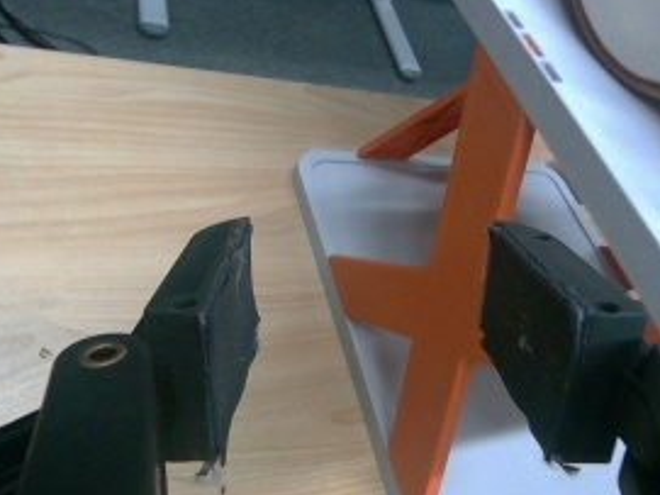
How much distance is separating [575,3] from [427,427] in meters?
0.179

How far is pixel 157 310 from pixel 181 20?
4.841 feet

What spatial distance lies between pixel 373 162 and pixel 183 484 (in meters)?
0.234

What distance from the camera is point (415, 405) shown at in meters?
0.230

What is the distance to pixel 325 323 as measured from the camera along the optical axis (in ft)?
0.955

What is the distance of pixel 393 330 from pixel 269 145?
0.545 ft

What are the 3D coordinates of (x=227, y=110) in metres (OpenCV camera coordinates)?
(-0.069, -0.092, 0.356)

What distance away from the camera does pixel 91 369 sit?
0.067m

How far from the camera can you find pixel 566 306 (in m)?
0.078

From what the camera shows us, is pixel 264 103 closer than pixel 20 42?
Yes

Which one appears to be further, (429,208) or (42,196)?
(429,208)

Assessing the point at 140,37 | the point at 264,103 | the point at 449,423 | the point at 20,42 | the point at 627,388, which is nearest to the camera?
the point at 627,388

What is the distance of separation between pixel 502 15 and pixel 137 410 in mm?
173

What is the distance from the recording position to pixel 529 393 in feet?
0.290

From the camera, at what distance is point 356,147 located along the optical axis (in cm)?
38.5

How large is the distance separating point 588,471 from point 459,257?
0.174 m

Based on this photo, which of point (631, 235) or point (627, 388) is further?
point (631, 235)

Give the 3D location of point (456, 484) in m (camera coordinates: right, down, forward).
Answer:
(0.062, 0.116, 0.259)

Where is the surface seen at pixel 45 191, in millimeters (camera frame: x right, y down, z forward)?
(-149, -29, 272)

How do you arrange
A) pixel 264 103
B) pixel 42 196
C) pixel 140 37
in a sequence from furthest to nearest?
pixel 140 37 > pixel 264 103 > pixel 42 196

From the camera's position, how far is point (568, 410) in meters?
0.079

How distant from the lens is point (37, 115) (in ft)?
0.973

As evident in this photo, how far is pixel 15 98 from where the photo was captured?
0.297m
